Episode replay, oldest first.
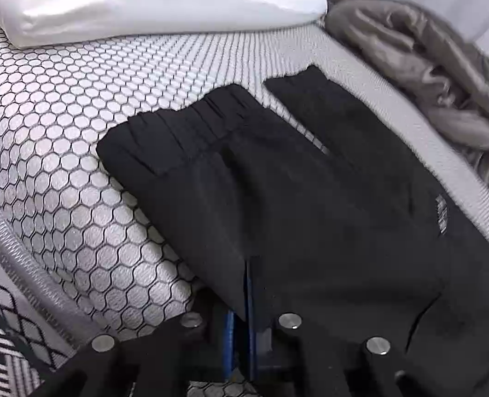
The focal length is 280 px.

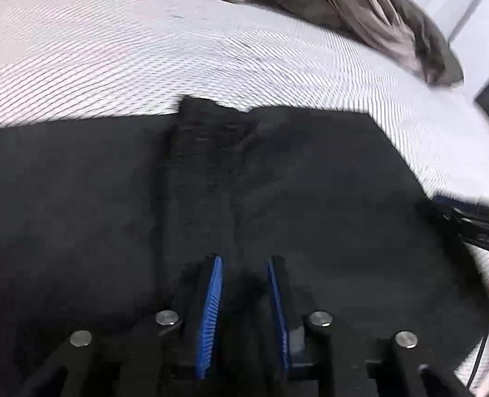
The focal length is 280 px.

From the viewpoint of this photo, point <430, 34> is 680 mm away.
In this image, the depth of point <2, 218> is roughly 121 mm.
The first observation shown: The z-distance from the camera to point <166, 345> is 69 mm.
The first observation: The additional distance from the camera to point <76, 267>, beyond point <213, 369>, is 29 mm.
